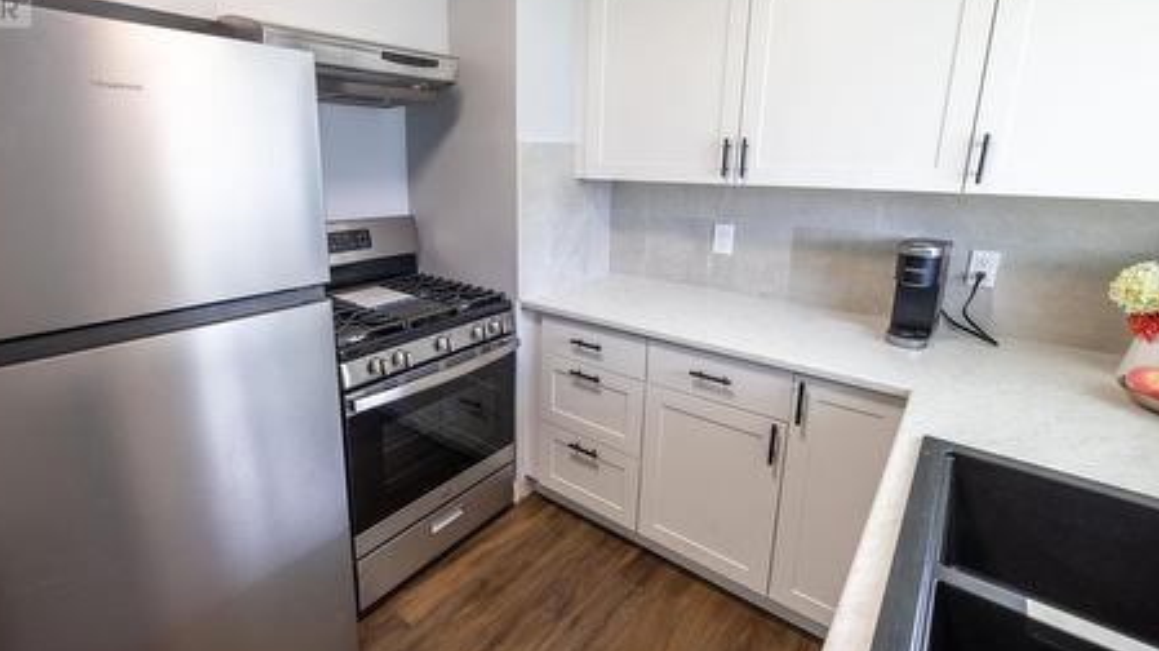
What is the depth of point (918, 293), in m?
1.526
